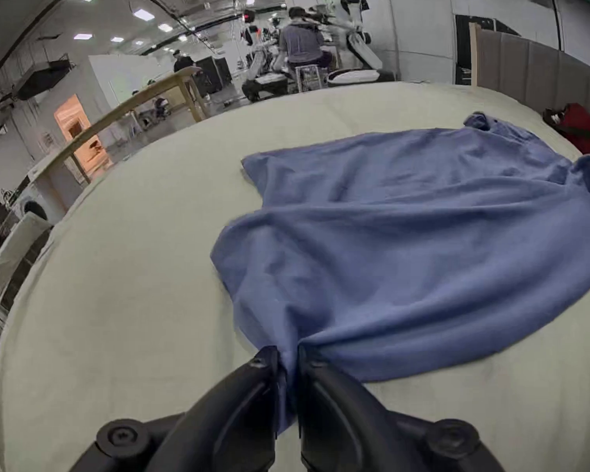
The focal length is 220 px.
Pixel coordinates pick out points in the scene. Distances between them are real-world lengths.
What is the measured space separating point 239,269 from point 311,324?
0.254 feet

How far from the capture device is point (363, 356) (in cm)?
10.4

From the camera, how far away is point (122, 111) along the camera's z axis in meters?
1.101

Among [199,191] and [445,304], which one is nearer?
[445,304]

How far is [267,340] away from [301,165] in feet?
0.728

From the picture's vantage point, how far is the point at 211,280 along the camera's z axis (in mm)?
180

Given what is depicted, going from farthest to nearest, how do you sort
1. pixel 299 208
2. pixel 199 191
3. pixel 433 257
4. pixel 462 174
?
pixel 199 191, pixel 462 174, pixel 299 208, pixel 433 257

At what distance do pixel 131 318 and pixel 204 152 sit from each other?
0.378 metres

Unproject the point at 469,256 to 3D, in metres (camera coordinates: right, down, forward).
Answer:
(0.127, 0.013, 0.130)

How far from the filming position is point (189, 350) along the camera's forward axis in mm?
136

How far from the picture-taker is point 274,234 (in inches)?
6.82

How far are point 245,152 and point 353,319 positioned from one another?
34.1 cm

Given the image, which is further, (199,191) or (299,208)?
(199,191)

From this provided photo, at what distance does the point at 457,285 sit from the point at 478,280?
0.053ft

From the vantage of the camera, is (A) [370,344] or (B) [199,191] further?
(B) [199,191]

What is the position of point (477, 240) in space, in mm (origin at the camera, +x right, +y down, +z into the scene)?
(143, 1, 137)

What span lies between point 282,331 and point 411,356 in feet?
0.240

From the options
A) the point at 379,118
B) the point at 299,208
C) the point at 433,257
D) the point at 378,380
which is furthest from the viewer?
the point at 379,118

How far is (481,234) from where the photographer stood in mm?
138

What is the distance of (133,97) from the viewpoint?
1058 mm

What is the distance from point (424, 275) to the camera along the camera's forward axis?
0.131 m

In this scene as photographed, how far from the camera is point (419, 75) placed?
214.5cm

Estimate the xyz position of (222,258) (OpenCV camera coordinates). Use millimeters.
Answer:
(-64, 19, 187)
